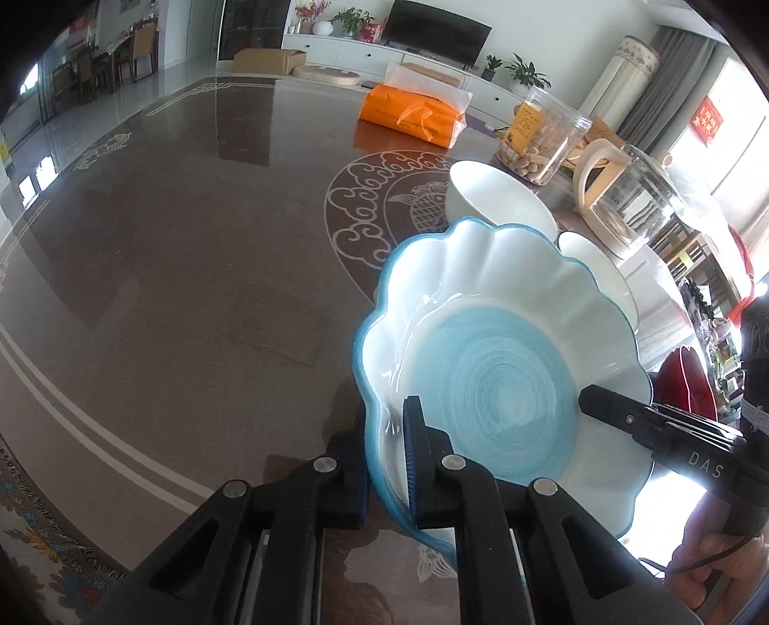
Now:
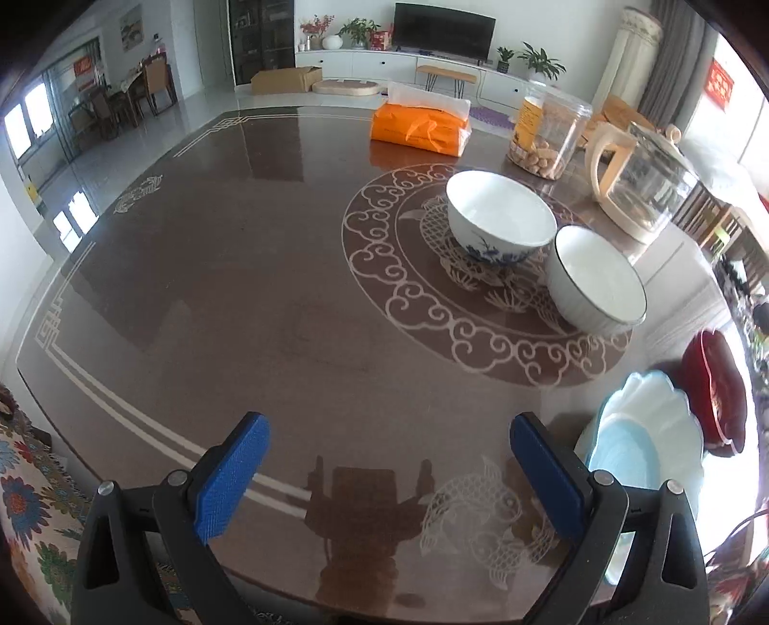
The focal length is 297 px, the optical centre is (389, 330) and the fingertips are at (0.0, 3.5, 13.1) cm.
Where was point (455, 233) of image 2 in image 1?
[451, 222]
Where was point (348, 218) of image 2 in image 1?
[332, 194]
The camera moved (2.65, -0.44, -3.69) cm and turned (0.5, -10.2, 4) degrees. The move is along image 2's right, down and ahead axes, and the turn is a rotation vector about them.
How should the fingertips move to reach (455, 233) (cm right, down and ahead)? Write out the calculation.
In image 1: (451, 222)
Lens distortion: small
Corrected for the turn = (451, 222) rotated by (-0.5, 10.2, -4) degrees = (500, 213)
Shift in x = 500 - 455 = 45 px
Pixels from centre = 500 - 389 = 111 px
Depth = (focal length * move right - pixels from centre * move ahead) / shift = (297 * 2.65 - 111 * (-3.69)) / 45 = (787.05 - (-409.59)) / 45 = 1196.64 / 45 = 26.6 cm
Right of the camera ≈ 6.4 cm
Down from the camera ≈ -9.2 cm
Offset = (right, down, depth) - fingertips = (6.4, -9.2, 26.6) - (0.0, 3.5, 13.1) = (6.4, -12.7, 13.5) cm
Between the fingers? no
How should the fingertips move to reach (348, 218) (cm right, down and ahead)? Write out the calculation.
In image 1: (332, 194)
Lens distortion: too large to triangulate
Estimated depth ≈ 29.6 cm
Right of the camera ≈ -4.3 cm
Down from the camera ≈ -11.8 cm
Offset = (right, down, depth) - fingertips = (-4.3, -11.8, 29.6) - (0.0, 3.5, 13.1) = (-4.3, -15.3, 16.5) cm
Between the fingers? no
